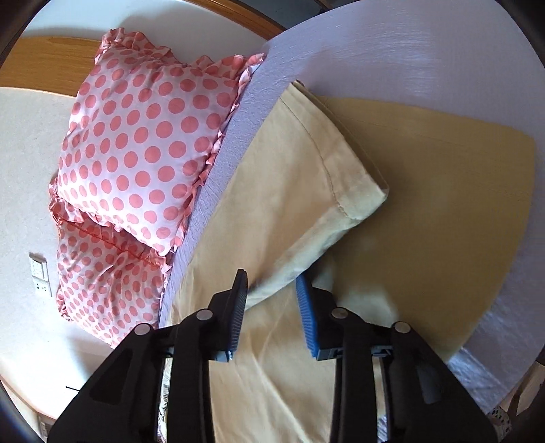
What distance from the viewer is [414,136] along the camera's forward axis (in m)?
0.087

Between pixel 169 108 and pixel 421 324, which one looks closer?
pixel 421 324

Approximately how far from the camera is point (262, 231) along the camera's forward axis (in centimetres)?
15.5

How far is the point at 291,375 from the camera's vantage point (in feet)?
0.362

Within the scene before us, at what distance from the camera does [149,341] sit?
6.2 cm

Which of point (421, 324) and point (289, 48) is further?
point (289, 48)

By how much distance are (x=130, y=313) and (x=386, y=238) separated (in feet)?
1.916

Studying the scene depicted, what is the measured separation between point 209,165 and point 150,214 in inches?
5.46

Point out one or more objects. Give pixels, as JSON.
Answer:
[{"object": "wooden headboard", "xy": [44, 61]}, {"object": "pant legs", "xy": [290, 204]}, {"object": "lavender sheet", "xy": [409, 51]}]

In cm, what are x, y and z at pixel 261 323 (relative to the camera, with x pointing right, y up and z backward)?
(-0.8, -7.7, -14.7)

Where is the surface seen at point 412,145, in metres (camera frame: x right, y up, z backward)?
(0.074, 0.040, -0.087)

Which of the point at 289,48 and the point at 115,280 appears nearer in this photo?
the point at 289,48

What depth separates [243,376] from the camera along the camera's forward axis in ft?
0.476

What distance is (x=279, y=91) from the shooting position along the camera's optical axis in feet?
0.708

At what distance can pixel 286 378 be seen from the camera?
0.112 meters

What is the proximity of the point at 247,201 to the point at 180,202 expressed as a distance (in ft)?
0.689

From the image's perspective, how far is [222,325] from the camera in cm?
7.8

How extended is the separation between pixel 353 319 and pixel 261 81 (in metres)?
0.325
